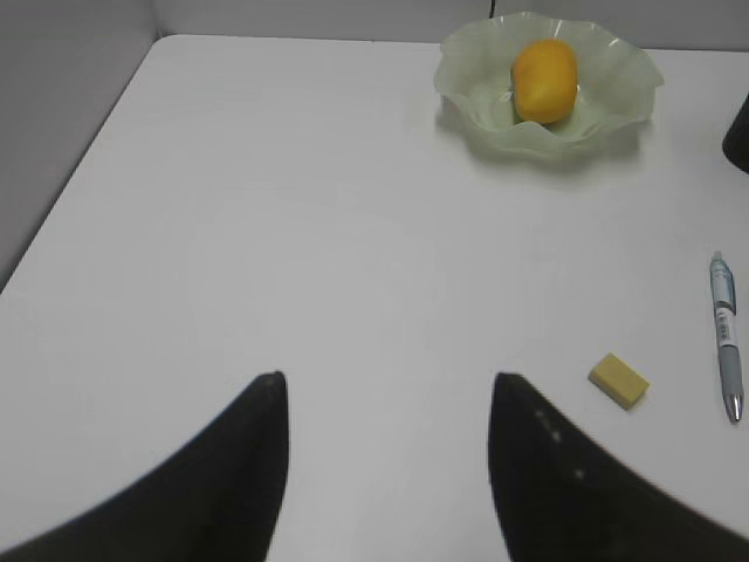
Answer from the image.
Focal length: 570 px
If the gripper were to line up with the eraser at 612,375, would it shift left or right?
right

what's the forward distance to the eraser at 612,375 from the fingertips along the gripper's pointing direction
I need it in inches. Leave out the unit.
9.2

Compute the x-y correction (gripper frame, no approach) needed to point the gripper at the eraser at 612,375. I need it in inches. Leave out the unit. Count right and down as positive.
[6.0, 5.2]

